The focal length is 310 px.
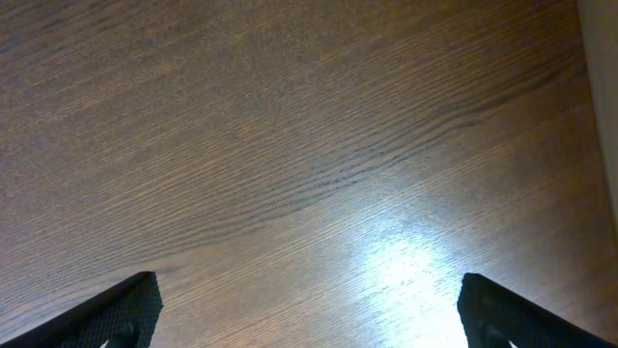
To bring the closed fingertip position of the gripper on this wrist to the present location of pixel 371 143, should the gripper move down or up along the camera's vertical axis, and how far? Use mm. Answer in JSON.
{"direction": "up", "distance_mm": 58}

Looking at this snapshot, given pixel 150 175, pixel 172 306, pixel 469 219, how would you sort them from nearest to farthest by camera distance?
1. pixel 150 175
2. pixel 172 306
3. pixel 469 219

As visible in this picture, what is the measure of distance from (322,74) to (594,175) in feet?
0.873

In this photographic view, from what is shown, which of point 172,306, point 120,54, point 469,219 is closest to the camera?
point 120,54

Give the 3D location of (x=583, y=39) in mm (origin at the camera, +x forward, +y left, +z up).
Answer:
(250, -223, 107)

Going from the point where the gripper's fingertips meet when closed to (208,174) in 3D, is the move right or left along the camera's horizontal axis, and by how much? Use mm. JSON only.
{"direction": "left", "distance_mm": 73}

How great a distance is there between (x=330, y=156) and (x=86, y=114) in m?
0.174

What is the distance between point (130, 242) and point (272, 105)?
0.149 m

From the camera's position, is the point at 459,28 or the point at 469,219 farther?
the point at 469,219

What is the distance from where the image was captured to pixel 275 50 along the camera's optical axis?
22.0cm

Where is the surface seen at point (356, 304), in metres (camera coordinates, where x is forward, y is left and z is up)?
(0.276, -0.045, -0.117)

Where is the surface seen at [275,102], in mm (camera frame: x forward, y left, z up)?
(228, 22, 51)

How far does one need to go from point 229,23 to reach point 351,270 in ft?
0.699

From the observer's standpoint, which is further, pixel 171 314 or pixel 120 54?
pixel 171 314

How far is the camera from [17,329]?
24.0 centimetres

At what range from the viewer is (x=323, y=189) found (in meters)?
0.248

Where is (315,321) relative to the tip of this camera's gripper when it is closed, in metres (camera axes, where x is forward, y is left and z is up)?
(0.179, -0.008, -0.095)

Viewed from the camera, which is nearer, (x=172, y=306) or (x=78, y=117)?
(x=78, y=117)

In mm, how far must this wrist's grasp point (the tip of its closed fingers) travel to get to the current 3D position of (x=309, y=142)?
154

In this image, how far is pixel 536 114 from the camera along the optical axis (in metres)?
0.259

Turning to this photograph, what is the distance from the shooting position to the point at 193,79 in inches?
8.51

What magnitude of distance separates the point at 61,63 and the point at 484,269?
0.372 meters

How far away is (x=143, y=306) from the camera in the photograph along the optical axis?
8.6 cm

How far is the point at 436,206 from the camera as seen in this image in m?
0.266

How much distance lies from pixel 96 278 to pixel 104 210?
0.057m

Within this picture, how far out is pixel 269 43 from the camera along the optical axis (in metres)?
0.218

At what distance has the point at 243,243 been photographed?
249mm
